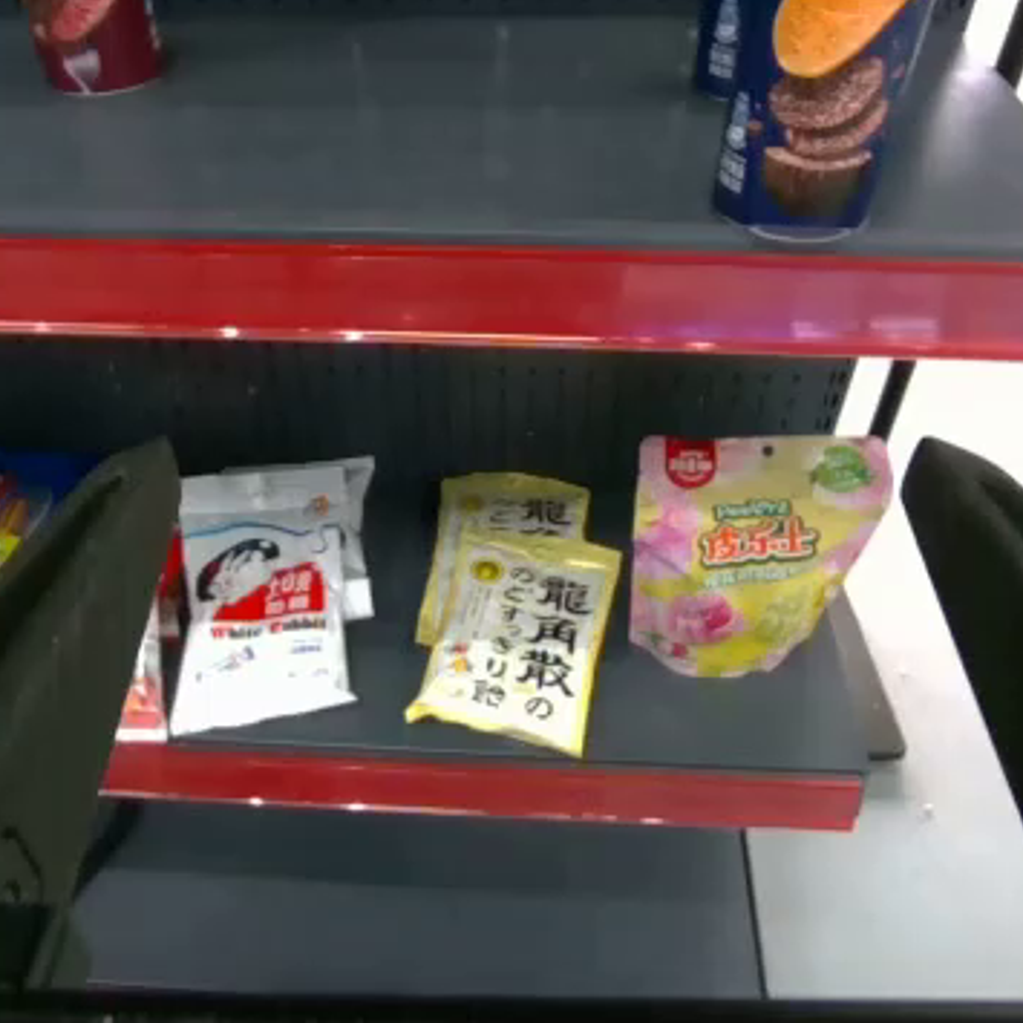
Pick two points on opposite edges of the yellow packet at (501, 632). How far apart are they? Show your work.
Actual size ≈ 11.9 cm
Opposite edges: (446, 621), (599, 653)
Size in the image = √((599 - 446)² + (653 - 621)²) = 156 px
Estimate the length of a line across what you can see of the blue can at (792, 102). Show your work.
Actual size ≈ 5.9 cm
Opposite edges: (733, 94), (895, 118)
Size in the image = √((895 - 733)² + (118 - 94)²) = 164 px
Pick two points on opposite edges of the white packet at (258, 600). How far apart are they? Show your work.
Actual size ≈ 11.5 cm
Opposite edges: (192, 603), (342, 597)
Size in the image = √((342 - 192)² + (603 - 597)²) = 150 px
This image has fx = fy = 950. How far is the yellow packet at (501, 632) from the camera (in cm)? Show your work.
Distance from the camera = focal length · actual size / size in the image = 950 · 11.9 / 156 = 72.5 cm
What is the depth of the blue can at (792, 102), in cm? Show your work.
Distance from the camera = focal length · actual size / size in the image = 950 · 5.9 / 164 = 34.2 cm
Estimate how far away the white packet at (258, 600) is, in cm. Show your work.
Distance from the camera = focal length · actual size / size in the image = 950 · 11.5 / 150 = 72.8 cm
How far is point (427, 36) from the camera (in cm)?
57.1
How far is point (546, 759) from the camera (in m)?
0.68
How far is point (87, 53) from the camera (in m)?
0.49
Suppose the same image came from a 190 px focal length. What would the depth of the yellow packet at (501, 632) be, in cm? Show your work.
Distance from the camera = focal length · actual size / size in the image = 190 · 11.9 / 156 = 14.5 cm
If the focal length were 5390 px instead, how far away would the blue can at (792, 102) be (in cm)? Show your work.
Distance from the camera = focal length · actual size / size in the image = 5390 · 5.9 / 164 = 193.9 cm
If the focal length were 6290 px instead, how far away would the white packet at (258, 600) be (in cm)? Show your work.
Distance from the camera = focal length · actual size / size in the image = 6290 · 11.5 / 150 = 482.2 cm
